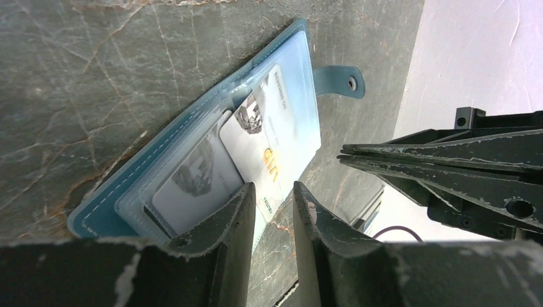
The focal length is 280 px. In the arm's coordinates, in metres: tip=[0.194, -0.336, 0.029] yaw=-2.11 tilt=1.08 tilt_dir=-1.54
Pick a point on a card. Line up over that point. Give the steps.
Card: pixel (204, 182)
Where the gripper would land: (239, 178)
Gap right in the image ≈ -0.038 m
Gap up in the image ≈ 0.019 m
Image right, in the arm's axes = (cos(yaw), sin(yaw)) = (cos(-2.11), sin(-2.11)) = (-0.513, -0.858)
Image up, in the arm's axes = (-sin(yaw), cos(yaw)) = (0.858, -0.513)
Move = gap right · image right + gap up · image up = -0.038 · (-0.513, -0.858) + 0.019 · (0.858, -0.513) = (0.036, 0.023) m
Goal = tip + move = (0.194, -0.336) + (0.036, 0.023) = (0.230, -0.313) m
Distance to move = √(0.036² + 0.023²) = 0.043 m
Lined up before the move (within 0.02 m)? 0.043 ≥ 0.02, so no
